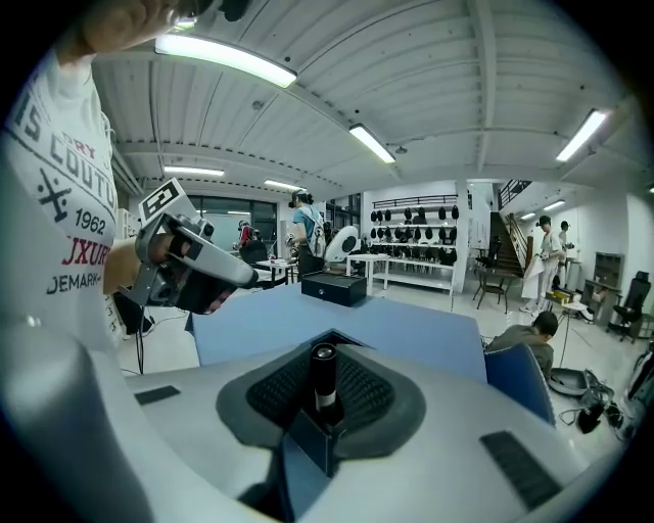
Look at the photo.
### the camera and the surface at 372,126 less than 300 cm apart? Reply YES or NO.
YES

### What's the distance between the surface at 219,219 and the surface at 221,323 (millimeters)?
4858 mm

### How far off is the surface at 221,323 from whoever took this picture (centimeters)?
38.1 cm

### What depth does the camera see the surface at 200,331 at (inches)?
12.7 in

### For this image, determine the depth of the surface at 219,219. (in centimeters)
396.0 cm

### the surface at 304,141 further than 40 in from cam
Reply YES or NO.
YES

